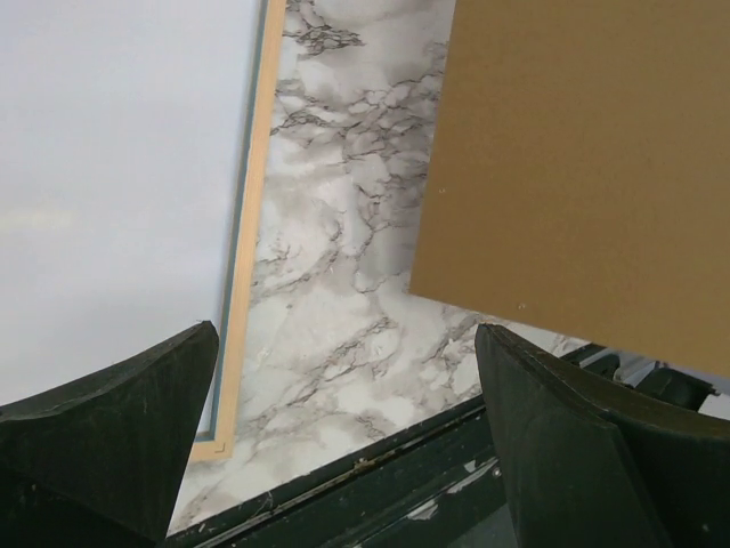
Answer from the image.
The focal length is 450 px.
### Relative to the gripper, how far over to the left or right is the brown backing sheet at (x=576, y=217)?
Approximately 150 millimeters to the right.

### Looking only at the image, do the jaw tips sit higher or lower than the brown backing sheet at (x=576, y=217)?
The jaw tips are lower in the image.

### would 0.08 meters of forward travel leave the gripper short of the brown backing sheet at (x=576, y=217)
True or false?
true

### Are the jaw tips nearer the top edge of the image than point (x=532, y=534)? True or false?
True.

